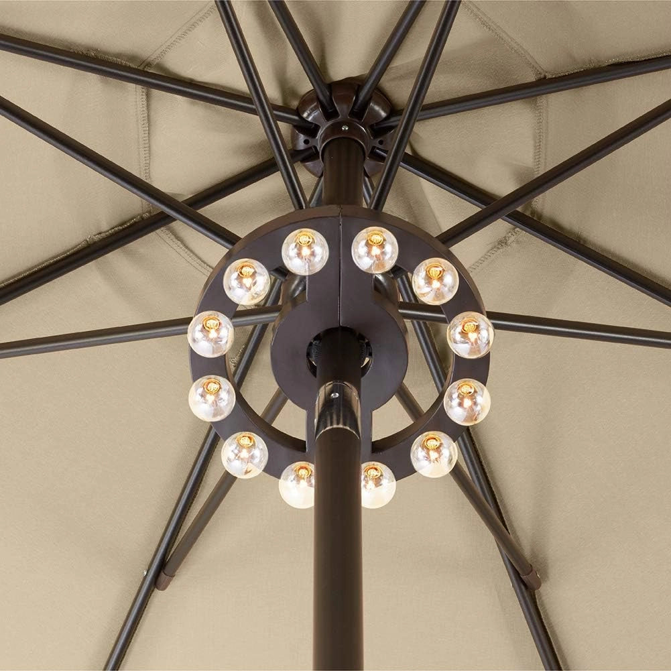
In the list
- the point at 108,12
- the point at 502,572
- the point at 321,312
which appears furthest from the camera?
the point at 502,572

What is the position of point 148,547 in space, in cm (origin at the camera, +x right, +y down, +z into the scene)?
(-83, 94, 478)

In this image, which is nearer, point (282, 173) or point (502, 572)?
point (282, 173)

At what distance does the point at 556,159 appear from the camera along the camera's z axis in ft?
14.5

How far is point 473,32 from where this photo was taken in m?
4.17

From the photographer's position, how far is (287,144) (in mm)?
4488

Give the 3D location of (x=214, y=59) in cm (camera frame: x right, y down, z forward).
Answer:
(-48, -108, 424)

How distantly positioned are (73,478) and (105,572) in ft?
1.45

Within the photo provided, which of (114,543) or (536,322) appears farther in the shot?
(114,543)

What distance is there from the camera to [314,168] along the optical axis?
177 inches

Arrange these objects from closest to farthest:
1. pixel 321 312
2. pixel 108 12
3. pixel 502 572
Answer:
pixel 321 312 < pixel 108 12 < pixel 502 572

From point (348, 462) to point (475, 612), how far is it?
2272 mm

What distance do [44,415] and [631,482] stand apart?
2.51 meters

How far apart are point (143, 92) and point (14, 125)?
1.70ft

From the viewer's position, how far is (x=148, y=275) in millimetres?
4598

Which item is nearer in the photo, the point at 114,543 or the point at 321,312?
the point at 321,312

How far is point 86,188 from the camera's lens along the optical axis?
439 centimetres

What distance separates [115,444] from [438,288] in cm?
206

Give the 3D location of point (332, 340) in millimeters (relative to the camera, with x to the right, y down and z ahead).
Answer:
(-8, 16, 3307)

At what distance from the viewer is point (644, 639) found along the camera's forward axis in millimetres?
4695

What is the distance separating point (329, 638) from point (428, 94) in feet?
8.79

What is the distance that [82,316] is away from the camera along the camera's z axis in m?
4.56

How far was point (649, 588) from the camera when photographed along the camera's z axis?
15.2ft
